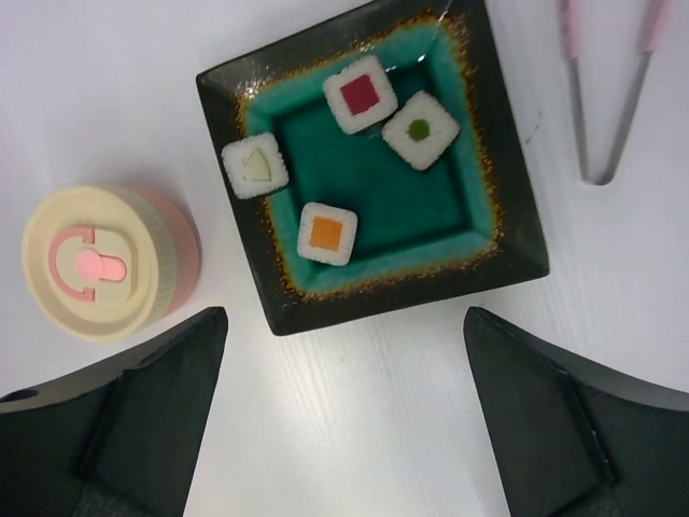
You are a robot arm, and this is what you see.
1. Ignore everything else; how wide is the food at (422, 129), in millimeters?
39 mm
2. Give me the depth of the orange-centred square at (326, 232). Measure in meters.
0.297 m
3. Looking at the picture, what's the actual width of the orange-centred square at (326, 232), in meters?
0.021 m
